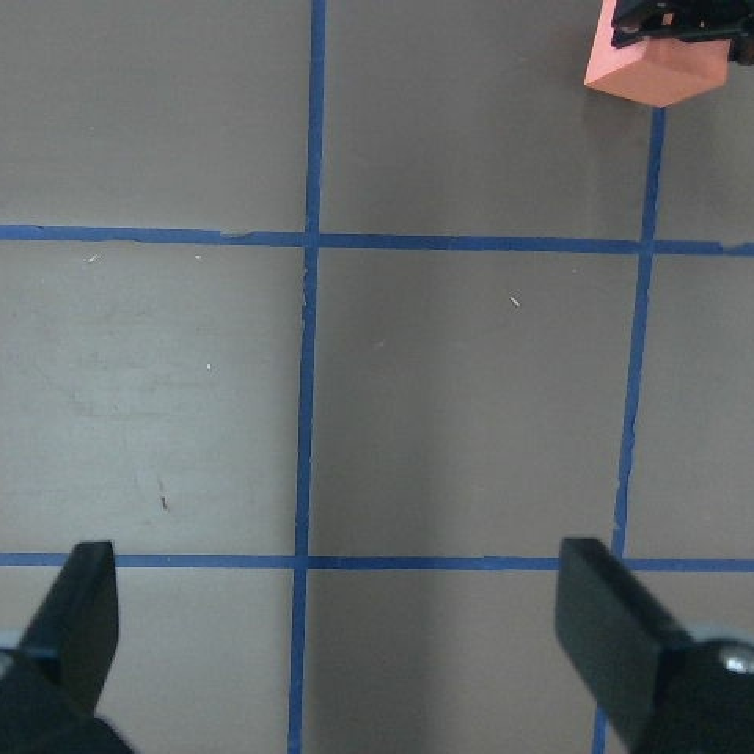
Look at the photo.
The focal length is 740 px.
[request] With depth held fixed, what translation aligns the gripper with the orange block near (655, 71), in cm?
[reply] Right by 20.7 cm / up by 15.9 cm.
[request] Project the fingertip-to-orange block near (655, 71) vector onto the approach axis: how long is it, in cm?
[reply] 32.8 cm.
